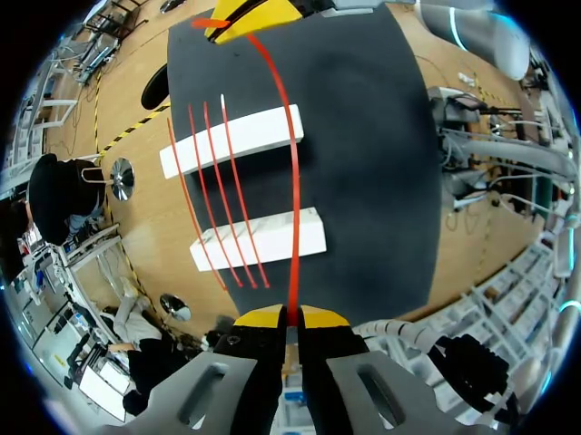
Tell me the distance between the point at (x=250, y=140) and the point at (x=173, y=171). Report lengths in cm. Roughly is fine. Around 16 centimetres
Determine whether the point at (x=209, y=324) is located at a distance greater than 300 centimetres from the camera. No
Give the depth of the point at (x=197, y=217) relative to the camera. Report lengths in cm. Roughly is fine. Around 45 centimetres
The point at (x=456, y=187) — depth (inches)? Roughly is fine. Around 35 inches
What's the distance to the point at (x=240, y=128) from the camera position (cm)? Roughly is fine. Around 29 centimetres
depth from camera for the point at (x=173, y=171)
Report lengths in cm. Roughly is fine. Around 31 centimetres
